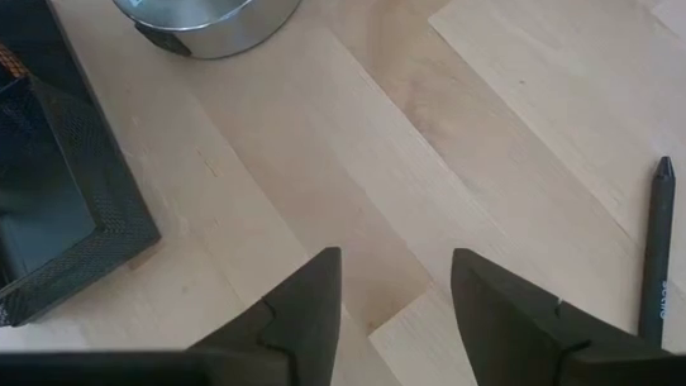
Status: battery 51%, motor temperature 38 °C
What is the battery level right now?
51%
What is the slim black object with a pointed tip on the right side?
A pen or crayon
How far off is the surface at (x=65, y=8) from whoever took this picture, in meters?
It's 0.306 metres away.
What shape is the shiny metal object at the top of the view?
Round, like a cylinder
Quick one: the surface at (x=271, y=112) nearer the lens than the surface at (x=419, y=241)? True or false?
false
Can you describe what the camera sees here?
The view looks down at a light wooden surface, with two dark gripper fingers at the bottom edge. A black mesh tray or organizer is on the left, a round silver metal object is at the top, and a thin black writing tool lies on the right.
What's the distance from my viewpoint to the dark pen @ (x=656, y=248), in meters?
0.191 metres or so.
